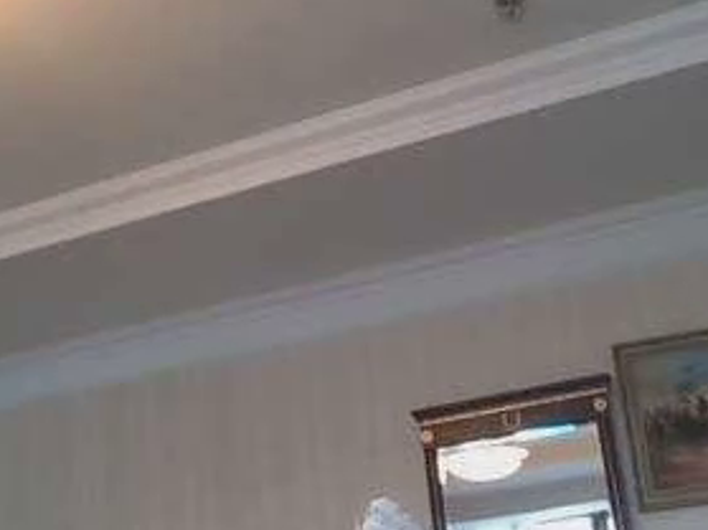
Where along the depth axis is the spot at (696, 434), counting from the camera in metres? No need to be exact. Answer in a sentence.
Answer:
The spot at (696, 434) lies at roughly 3.4 meters from the camera.
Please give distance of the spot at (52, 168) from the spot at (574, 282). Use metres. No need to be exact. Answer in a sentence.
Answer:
The actual distance between the spot at (52, 168) and the spot at (574, 282) is close to 1.9 meters.
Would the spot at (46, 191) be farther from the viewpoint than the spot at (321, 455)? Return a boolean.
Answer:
False
